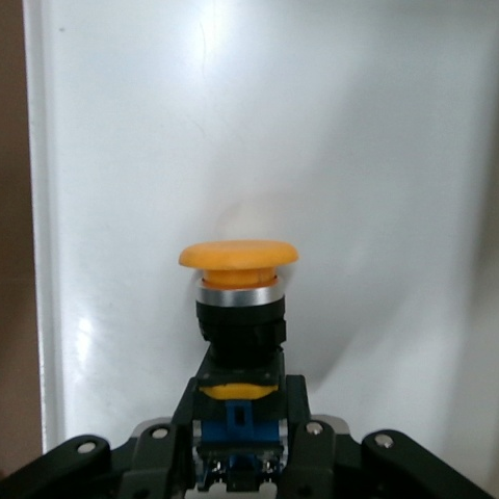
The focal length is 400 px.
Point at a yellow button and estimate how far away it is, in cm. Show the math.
Pixel: (243, 262)
Endpoints: (185, 266), (291, 262)
Apparent size = sqrt((291 - 185)^2 + (266 - 262)^2) = 106 px
True size ≈ 3.7 cm
Distance = focal length * true size / apparent size = 400 * 3.7 / 106 = 14.0 cm
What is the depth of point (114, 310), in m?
0.218
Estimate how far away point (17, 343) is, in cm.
38.6
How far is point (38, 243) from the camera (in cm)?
22.8
